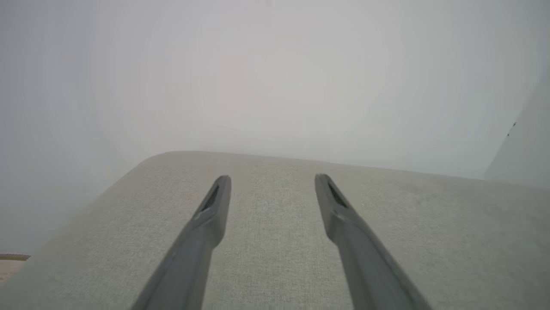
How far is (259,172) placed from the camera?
0.392 m

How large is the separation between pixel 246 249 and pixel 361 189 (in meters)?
0.207

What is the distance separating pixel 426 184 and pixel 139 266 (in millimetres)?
445

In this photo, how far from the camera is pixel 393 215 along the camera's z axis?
297 millimetres

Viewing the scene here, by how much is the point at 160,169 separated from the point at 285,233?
0.292 meters

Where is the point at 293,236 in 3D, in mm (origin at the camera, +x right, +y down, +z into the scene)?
(24, 110, 268)

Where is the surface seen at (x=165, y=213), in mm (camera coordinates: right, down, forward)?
(-162, 94, 308)

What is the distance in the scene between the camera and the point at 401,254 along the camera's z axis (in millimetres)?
247

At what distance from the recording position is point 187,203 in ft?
1.068

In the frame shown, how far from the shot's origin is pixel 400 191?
34.3cm

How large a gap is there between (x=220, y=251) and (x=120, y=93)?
0.496m

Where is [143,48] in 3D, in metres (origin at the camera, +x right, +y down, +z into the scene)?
(-0.302, -0.234, 0.470)

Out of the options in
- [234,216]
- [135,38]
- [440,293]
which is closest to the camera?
[440,293]

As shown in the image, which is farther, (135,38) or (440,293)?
(135,38)

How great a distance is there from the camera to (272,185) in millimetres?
357

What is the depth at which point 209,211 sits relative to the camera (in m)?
0.080

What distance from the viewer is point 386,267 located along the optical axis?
5.7 cm

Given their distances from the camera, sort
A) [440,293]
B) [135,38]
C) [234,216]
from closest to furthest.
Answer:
[440,293]
[234,216]
[135,38]

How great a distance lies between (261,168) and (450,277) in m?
0.306

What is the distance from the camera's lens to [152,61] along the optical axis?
48.3cm

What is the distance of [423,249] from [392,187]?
0.118 meters

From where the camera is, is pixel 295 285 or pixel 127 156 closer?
pixel 295 285
